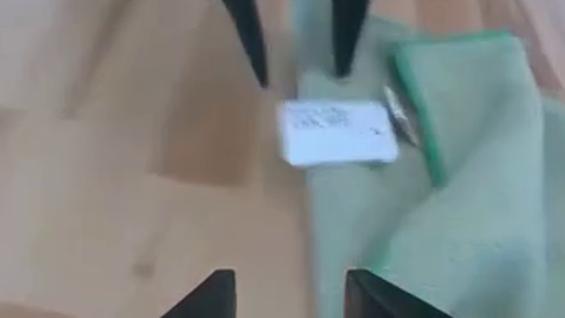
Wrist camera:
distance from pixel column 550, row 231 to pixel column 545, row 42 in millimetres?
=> 159
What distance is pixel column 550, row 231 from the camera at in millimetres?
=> 256
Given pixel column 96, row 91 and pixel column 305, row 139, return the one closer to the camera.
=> pixel column 305, row 139
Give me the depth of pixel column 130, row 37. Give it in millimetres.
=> 315
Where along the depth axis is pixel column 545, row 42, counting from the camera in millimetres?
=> 364
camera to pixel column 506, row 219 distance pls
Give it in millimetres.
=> 219
